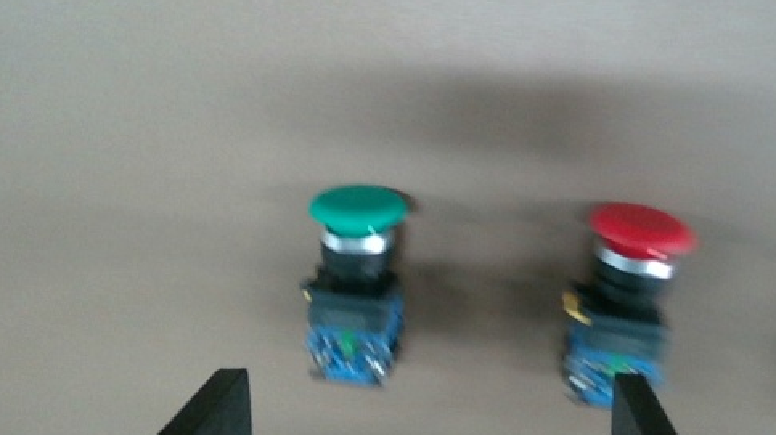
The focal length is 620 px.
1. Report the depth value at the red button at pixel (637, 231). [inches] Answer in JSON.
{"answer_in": 9.4}
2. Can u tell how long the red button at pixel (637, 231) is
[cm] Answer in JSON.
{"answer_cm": 4.0}
